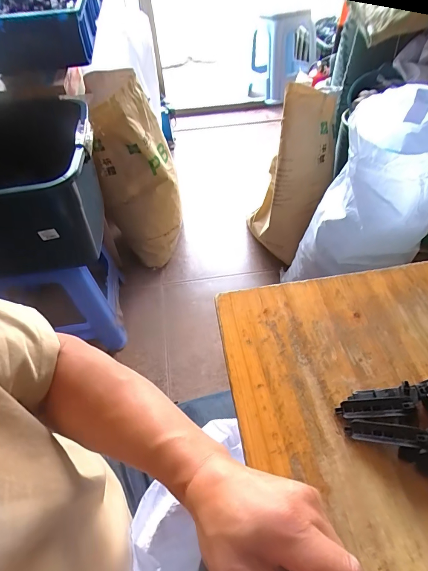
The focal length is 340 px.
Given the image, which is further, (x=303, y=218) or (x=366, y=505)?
(x=303, y=218)

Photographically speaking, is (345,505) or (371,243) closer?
(345,505)

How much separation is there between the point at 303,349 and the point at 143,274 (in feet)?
4.08

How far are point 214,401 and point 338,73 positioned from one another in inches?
51.18

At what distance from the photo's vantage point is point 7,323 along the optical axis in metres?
0.30

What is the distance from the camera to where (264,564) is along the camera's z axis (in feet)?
0.65

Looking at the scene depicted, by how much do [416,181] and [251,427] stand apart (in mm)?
647

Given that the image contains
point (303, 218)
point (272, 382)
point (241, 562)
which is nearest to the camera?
point (241, 562)

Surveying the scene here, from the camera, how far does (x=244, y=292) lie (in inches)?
18.04

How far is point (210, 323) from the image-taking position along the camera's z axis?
1.31m

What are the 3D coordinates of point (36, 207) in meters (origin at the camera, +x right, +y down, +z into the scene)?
(-0.405, -0.179, 0.772)

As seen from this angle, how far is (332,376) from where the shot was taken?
38.3 centimetres

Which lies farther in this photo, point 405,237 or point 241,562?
point 405,237

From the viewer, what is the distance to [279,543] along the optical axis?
0.19 m

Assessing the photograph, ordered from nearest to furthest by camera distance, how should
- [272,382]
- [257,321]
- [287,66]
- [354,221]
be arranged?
[272,382] < [257,321] < [354,221] < [287,66]

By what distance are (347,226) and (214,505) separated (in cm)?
80.8

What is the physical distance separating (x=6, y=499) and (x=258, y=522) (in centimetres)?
16.2

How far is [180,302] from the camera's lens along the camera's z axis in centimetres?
144.0

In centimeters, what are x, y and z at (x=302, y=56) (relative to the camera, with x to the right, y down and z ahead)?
(52.3, -135.8, 200.8)

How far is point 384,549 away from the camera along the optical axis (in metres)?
0.29

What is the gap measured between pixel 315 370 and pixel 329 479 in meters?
0.11

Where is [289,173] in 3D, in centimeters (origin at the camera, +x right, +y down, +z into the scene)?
(26.3, -38.9, 118.1)

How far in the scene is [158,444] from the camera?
270 millimetres
